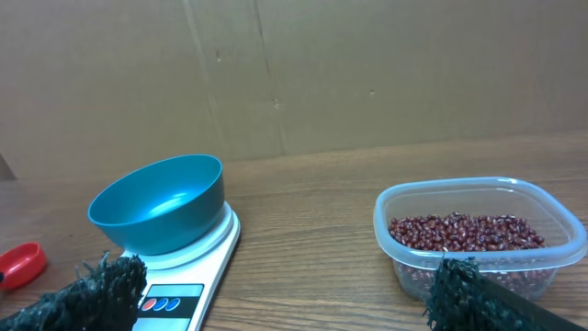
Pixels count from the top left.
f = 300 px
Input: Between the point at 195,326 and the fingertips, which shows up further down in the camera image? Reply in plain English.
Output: In the camera image, the point at 195,326 appears further down.
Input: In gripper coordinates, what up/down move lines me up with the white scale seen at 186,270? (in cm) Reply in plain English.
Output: The TCP, moving up or down in gripper coordinates to center on the white scale seen at 186,270, needs to go 18.4 cm down.
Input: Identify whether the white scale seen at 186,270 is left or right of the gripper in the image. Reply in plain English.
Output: Compared with the jaws, the white scale seen at 186,270 is off to the left.
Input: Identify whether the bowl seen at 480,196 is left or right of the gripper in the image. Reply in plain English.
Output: Compared with the jaws, the bowl seen at 480,196 is off to the right.
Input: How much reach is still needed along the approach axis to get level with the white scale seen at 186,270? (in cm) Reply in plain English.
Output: The approach depth from the fingertips to the white scale seen at 186,270 is about 18.9 cm.
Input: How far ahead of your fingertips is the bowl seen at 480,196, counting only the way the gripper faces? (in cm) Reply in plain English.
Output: Depth-wise, along the approach, the bowl seen at 480,196 lies in front of the fingers by 20.2 cm.
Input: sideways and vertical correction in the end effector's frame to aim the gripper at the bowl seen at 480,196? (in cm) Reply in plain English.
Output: In gripper coordinates, pointing the fingers straight at the bowl seen at 480,196 calls for a shift of 20.0 cm right and 9.1 cm down.
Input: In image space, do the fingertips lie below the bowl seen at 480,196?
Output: Yes.
